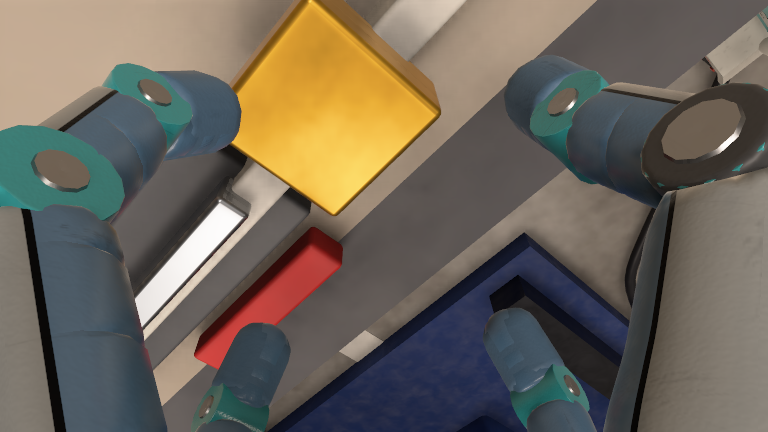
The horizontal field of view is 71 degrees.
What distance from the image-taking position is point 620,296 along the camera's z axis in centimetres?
153.8

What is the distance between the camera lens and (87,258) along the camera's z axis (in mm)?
55

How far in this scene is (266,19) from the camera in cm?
16.1

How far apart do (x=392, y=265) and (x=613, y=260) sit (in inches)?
54.90

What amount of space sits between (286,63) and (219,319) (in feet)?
0.431

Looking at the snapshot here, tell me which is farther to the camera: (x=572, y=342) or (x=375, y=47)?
(x=572, y=342)

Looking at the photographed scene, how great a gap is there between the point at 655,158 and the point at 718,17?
13.4 cm

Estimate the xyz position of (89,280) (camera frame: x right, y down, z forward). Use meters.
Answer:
(-0.030, 0.006, 0.054)

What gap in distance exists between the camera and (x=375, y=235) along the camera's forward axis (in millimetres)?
207

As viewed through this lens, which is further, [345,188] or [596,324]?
[596,324]

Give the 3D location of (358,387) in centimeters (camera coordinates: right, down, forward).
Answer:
(-7.8, 52.3, 164.1)

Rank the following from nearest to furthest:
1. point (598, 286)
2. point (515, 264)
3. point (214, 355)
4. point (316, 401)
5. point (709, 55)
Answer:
point (214, 355), point (709, 55), point (515, 264), point (598, 286), point (316, 401)

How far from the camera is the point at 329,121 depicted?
14.0 centimetres

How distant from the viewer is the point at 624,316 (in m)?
1.584

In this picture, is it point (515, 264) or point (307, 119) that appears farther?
point (515, 264)

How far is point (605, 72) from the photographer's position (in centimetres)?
17.3

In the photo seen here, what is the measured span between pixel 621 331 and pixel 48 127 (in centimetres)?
166.9

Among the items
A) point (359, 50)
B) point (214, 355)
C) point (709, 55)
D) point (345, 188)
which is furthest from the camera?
point (709, 55)

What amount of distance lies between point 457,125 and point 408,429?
1750 millimetres

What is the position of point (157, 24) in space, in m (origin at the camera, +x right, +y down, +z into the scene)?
(-0.068, -0.057, 0.160)

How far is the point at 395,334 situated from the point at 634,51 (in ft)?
4.834

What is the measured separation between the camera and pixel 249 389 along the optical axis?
131 mm

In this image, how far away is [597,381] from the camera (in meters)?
1.532
